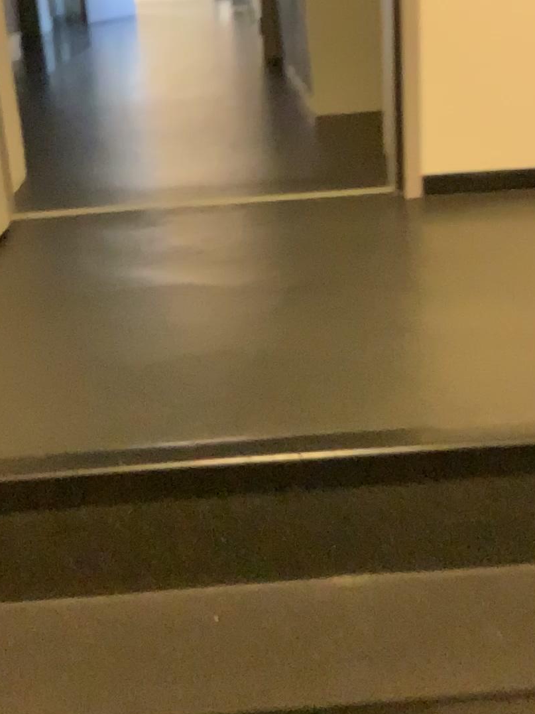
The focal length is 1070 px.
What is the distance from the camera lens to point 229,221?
2.29 meters

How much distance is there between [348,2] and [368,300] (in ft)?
7.37

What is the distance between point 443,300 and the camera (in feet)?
5.65

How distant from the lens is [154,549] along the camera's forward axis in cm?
131

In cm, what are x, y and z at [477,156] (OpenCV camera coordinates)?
(48, -45, 238)

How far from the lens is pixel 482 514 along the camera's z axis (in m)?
1.29

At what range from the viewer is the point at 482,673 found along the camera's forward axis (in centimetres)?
115

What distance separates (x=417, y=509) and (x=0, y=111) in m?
1.48

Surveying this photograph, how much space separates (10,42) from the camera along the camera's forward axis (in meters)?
2.73

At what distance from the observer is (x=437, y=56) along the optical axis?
230 centimetres

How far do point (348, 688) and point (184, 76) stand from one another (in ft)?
12.3

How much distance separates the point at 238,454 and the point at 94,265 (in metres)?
0.85

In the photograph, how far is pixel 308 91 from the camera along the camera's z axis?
387 centimetres

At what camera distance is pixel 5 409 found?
1437mm

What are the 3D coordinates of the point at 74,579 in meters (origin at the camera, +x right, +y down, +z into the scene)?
(-0.23, 0.27, 1.32)

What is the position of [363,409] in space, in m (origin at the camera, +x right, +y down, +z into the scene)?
(0.12, 0.07, 1.36)

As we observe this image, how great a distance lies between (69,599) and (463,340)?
25.8 inches
